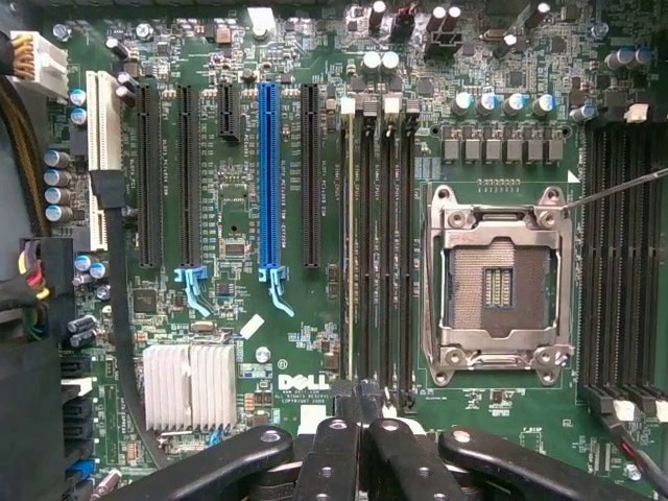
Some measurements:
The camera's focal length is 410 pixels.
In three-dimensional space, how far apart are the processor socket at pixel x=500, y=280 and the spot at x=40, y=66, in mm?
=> About 242 mm, straight-line.
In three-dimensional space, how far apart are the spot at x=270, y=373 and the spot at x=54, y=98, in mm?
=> About 178 mm, straight-line.
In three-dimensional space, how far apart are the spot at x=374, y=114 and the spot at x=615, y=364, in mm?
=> About 178 mm, straight-line.
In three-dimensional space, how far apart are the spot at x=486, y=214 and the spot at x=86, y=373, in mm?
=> About 224 mm, straight-line.
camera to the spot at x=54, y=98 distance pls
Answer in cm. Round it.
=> Looks like 21 cm.
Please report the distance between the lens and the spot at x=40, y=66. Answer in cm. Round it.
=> 19 cm or so.
